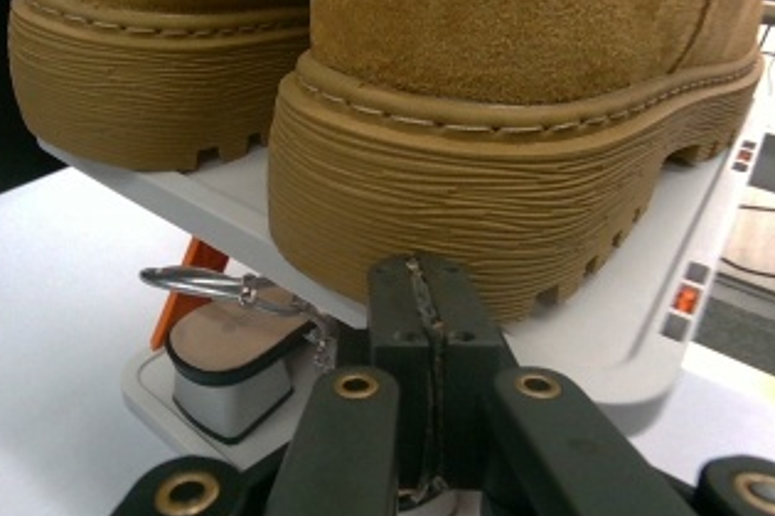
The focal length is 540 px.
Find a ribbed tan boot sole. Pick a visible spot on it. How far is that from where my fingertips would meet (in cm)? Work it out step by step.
Where the fingertips would meet: pixel (407, 298), depth: about 11.2 cm
Ribbed tan boot sole: pixel (503, 187), depth: about 9.2 cm
Forward = object depth - fingertip depth = 9.2 - 11.2 = -2.0 cm
Right of the fingertips: about 1.5 cm
Down from the fingertips: about -2.0 cm
Distance = sqrt(forward^2 + right^2 + down^2) = sqrt((-2.0)^2 + 1.5^2 + (-2.0)^2) = 3.2 cm
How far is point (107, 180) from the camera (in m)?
0.18
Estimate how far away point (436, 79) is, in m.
0.09
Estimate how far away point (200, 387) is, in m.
0.26
